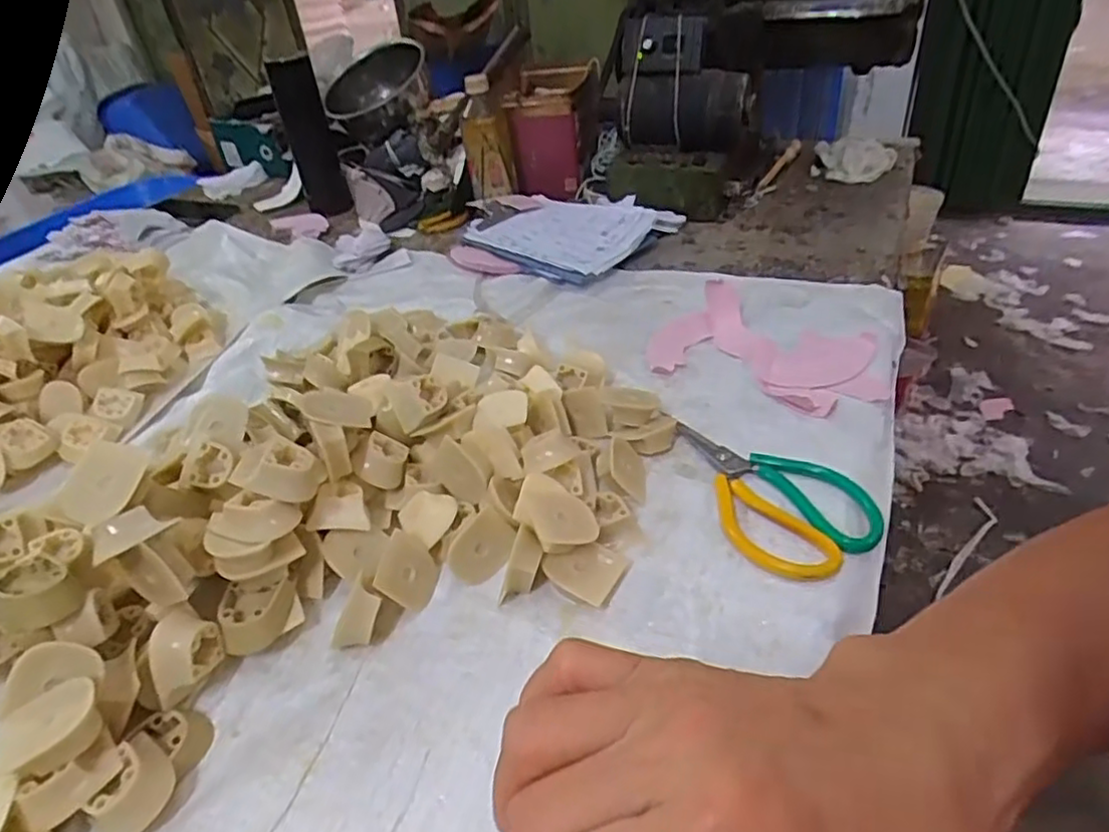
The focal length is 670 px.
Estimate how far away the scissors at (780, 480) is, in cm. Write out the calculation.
Edge pixels: (675, 423), (881, 539)
Physical size across the line of sight ≈ 17.4 cm
Size in the image = √((881 − 675)² + (539 − 423)²) = 236 px
Depth = focal length × physical size / size in the image = 670 × 17.4 / 236 = 49.4 cm
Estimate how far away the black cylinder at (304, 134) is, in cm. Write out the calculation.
Edge pixels: (285, 59), (334, 216)
Physical size across the line of sight ≈ 24.8 cm
Size in the image = √((334 − 285)² + (216 − 59)²) = 164 px
Depth = focal length × physical size / size in the image = 670 × 24.8 / 164 = 101.3 cm
